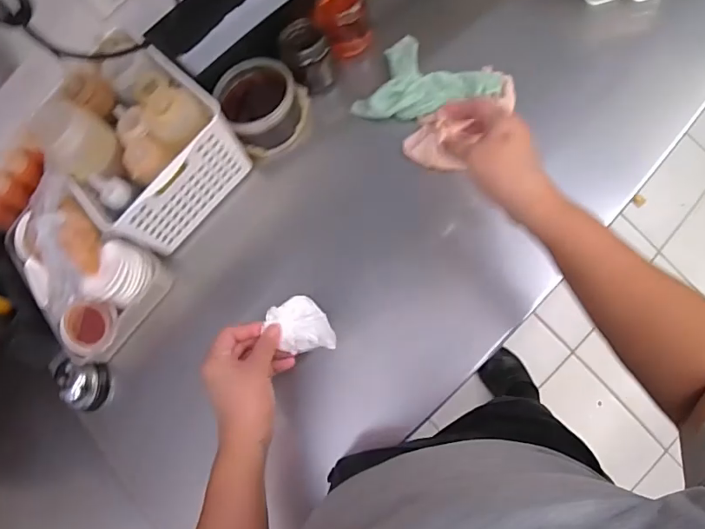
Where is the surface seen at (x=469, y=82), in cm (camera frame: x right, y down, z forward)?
(14.6, -23.1, 63.5)

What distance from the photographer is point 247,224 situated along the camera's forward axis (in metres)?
0.703

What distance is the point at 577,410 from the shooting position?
1299 millimetres

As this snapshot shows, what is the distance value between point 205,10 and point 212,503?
2.124 ft

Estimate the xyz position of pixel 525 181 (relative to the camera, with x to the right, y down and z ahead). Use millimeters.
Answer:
(133, -65, 395)

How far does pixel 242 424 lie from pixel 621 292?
1.071ft

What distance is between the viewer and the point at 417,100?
0.630 m

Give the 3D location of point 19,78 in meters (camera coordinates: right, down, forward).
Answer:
(-0.453, -0.258, 0.590)

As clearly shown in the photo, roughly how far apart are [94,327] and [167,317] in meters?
0.127

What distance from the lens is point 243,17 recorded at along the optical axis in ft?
2.379

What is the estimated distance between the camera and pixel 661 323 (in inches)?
13.74

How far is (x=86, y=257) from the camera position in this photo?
58.5 cm

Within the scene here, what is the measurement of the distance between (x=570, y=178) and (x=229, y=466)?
2.350 ft

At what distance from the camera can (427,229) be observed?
0.668 meters

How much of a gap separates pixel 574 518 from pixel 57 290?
1.916 ft

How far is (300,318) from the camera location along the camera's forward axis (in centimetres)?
51.7

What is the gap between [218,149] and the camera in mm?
579

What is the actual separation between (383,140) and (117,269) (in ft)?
1.246
